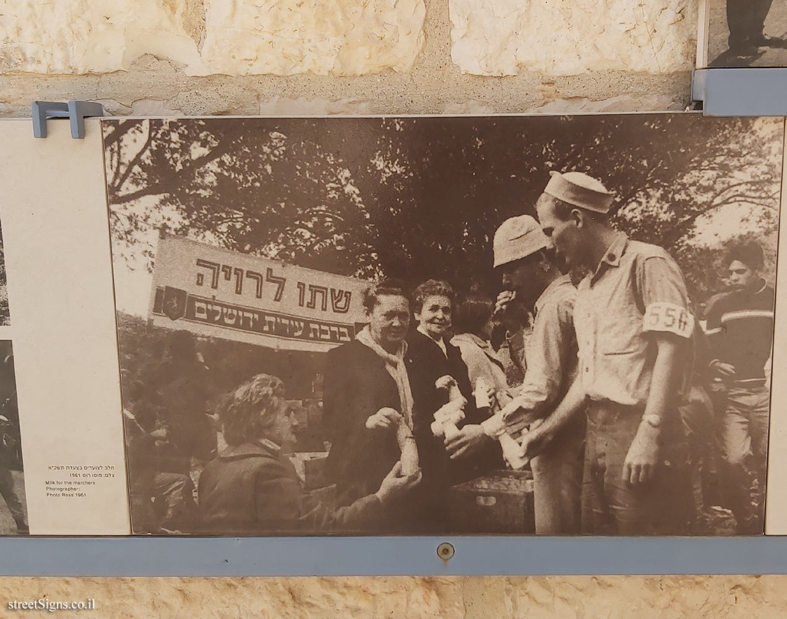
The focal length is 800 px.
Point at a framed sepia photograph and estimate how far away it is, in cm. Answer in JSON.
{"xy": [447, 323], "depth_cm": 95.0}
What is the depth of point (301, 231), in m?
0.94
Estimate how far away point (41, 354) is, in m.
0.97
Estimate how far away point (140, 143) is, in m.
0.93
